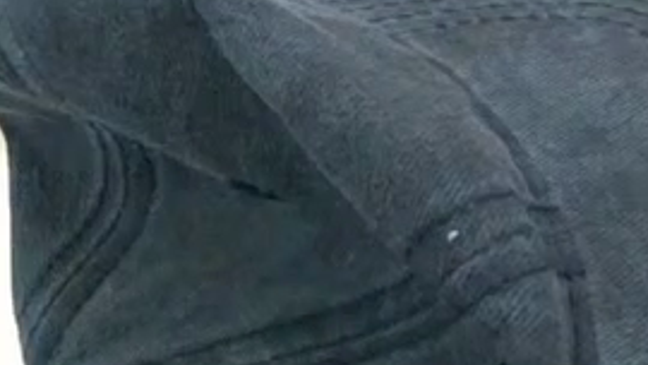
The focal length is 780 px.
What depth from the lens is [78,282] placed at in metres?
0.14

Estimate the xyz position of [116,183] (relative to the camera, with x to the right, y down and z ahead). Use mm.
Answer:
(-34, 1, 141)

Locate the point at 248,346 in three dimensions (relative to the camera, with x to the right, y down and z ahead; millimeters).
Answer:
(-11, 25, 122)

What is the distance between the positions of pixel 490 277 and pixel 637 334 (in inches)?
1.20

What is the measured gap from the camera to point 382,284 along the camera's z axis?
11.2cm

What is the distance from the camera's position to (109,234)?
0.14 m

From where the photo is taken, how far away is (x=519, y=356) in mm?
93

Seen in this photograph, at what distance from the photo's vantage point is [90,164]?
14.4cm

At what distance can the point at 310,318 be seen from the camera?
0.12 m

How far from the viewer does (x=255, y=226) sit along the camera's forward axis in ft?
0.42

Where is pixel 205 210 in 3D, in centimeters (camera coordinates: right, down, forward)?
(-1.9, 0.5, 13.2)

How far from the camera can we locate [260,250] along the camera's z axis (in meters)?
0.12

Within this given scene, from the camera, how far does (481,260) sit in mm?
97
